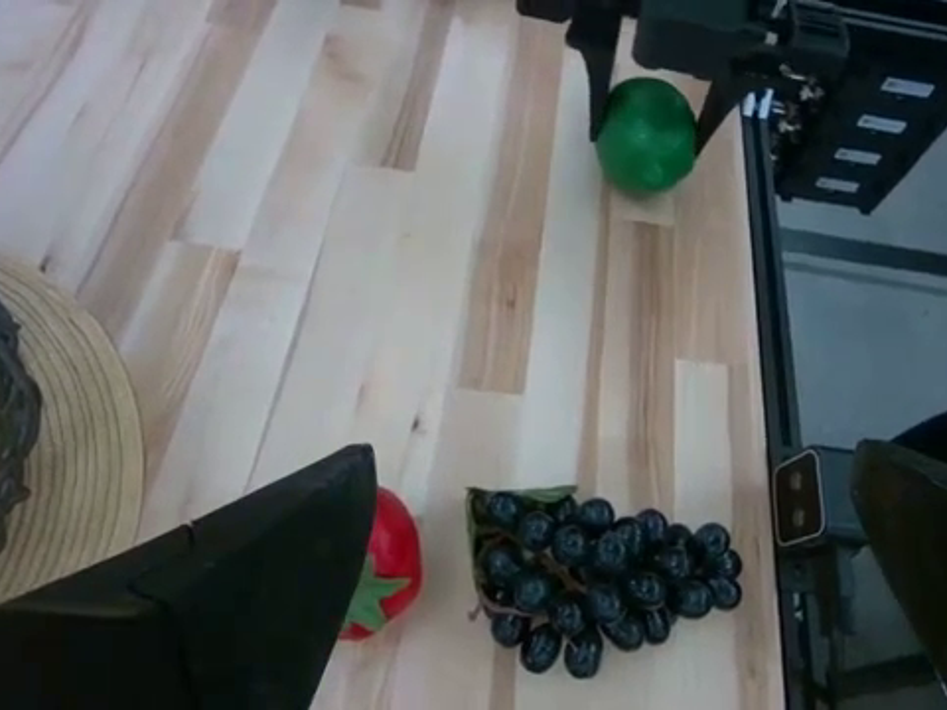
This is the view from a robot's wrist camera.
How far does the hand have to reach forward to get level with the lime?
About 324 mm.
does the grapes fall within 500 mm of gripper tips
Yes.
The lime — how much sideways and how much up or down to line up?
46 mm right / 38 mm up.
